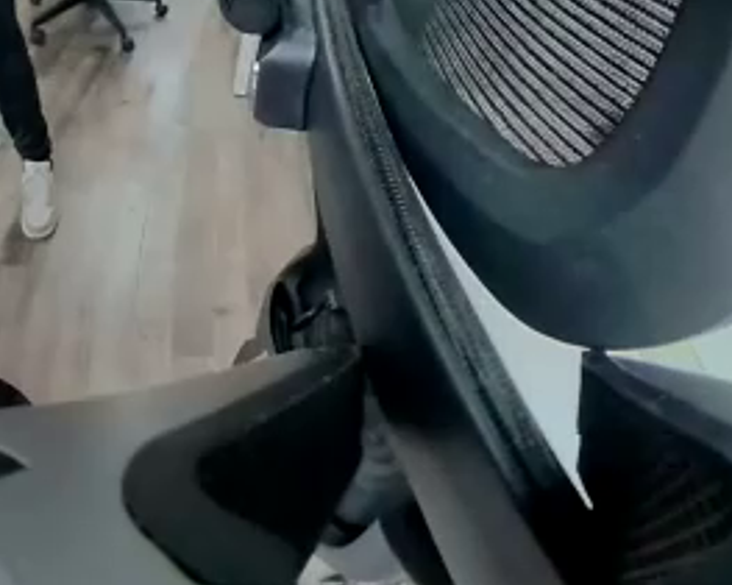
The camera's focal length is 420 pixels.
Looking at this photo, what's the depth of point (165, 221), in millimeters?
About 1212 millimeters.
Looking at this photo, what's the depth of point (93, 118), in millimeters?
About 1304 millimeters.
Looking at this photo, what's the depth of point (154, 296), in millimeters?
About 1103 millimeters.
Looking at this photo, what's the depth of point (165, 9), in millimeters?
About 1640 millimeters.
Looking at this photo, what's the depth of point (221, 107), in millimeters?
About 1478 millimeters.
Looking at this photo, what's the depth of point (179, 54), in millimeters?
About 1556 millimeters.
